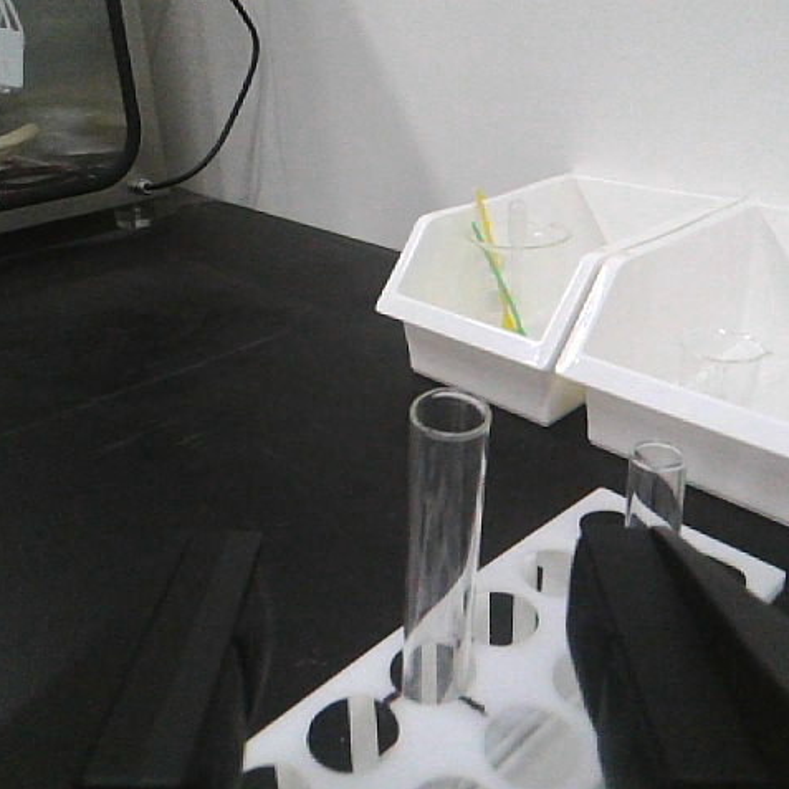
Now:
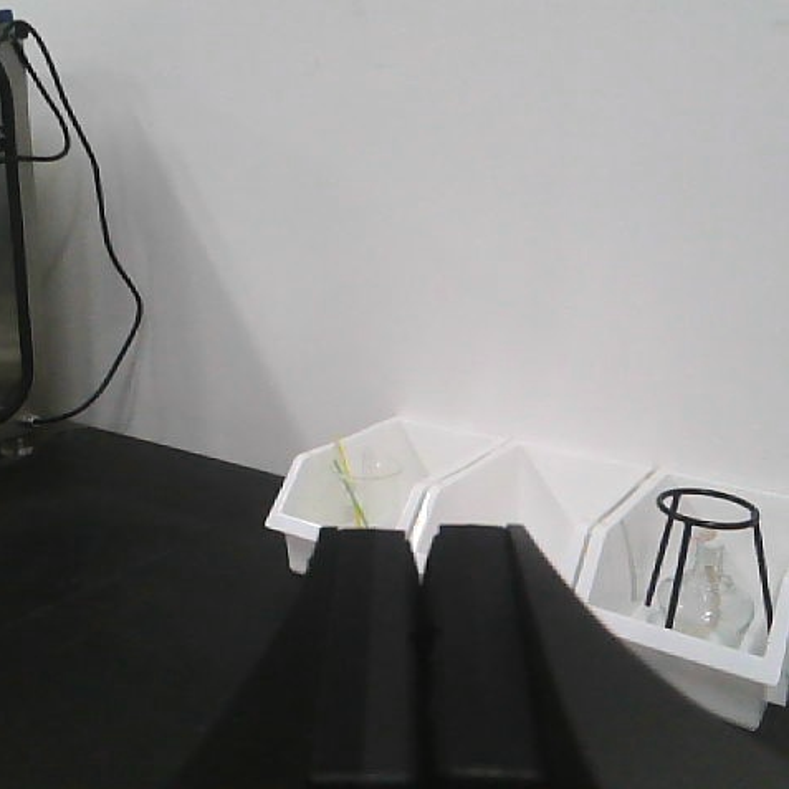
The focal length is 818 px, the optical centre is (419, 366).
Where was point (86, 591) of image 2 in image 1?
[164, 379]
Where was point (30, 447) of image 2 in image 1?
[147, 219]
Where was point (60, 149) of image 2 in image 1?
out of view
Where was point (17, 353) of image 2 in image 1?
[120, 102]
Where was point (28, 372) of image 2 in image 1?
[135, 126]
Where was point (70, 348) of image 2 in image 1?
[190, 104]
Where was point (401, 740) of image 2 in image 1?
on the gripper
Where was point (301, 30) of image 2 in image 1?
out of view
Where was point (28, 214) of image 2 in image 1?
out of view
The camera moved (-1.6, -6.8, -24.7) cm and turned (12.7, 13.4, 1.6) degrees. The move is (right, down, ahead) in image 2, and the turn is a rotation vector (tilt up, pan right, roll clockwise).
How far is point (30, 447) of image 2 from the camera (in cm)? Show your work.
Match in image 1: (147, 219)
Lens distortion: small
Corrected for the turn = (147, 219) rotated by (-12.7, -13.4, -1.6) degrees = (-84, 408)
Shift in x = -84 - 30 = -114 px
Pixels from centre = -84 - 419 = -503 px
Depth = (focal length · move right - pixels from centre · move ahead) / shift = (818 · (-1.6) - (-503) · (-24.7)) / (-114) = (-1308.8 - 12424.1) / (-114) = -13732.9 / (-114) = 120.5 cm
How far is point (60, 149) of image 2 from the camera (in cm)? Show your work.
Match in image 1: out of view, so can't triangulate
Depth ≈ 120.7 cm
